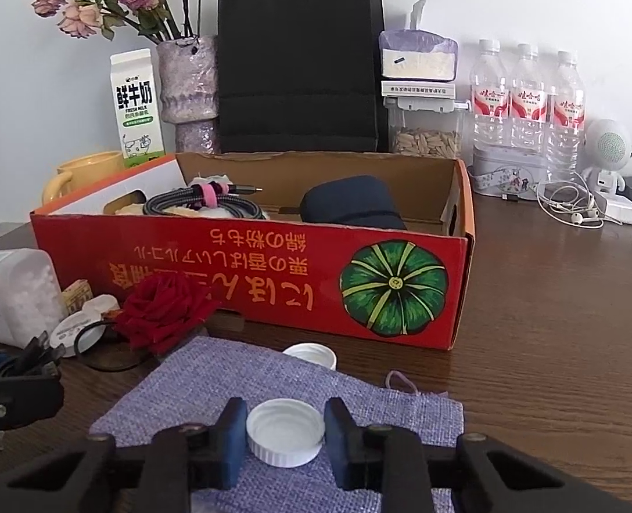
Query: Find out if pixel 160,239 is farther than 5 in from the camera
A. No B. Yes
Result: B. Yes
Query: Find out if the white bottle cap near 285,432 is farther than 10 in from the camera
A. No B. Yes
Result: A. No
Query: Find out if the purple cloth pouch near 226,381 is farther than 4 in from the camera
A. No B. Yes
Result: B. Yes
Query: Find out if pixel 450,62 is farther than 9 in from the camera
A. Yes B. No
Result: A. Yes
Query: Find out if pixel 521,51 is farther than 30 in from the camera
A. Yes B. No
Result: B. No
